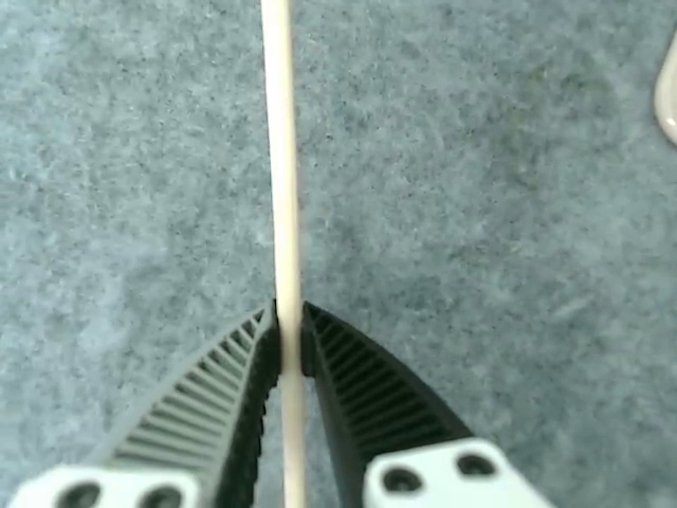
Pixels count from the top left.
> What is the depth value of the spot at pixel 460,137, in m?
0.154 metres
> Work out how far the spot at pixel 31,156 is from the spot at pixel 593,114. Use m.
0.179 metres
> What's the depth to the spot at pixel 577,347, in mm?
152 millimetres
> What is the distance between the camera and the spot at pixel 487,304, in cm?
15.2 centimetres
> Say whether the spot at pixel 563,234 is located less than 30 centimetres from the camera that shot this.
Yep
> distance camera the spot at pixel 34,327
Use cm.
14.5 centimetres
